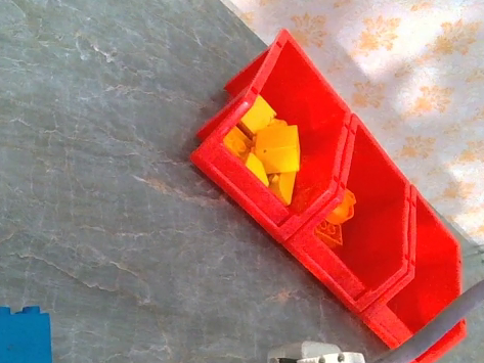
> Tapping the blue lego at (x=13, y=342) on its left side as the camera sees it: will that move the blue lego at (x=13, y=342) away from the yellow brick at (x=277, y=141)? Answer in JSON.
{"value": "no"}
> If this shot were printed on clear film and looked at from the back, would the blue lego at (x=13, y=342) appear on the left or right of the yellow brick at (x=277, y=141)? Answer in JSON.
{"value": "right"}
